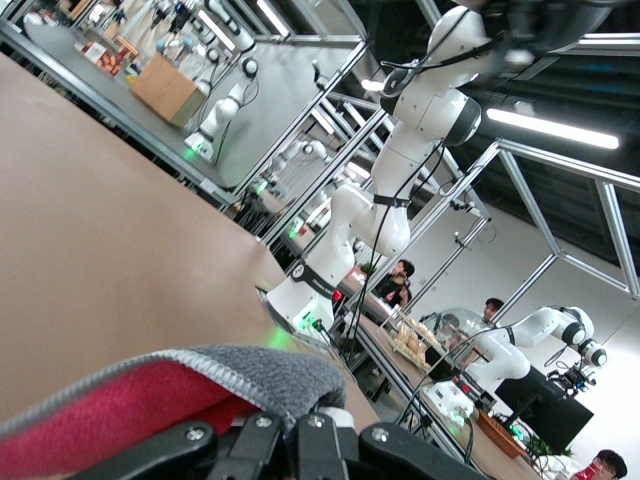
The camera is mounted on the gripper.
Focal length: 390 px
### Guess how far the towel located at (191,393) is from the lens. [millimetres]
146

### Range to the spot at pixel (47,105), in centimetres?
102.5

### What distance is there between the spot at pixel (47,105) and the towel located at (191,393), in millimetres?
1194

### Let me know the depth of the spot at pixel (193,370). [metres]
0.147

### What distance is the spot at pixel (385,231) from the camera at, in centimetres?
89.9

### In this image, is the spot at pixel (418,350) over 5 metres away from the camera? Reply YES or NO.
NO

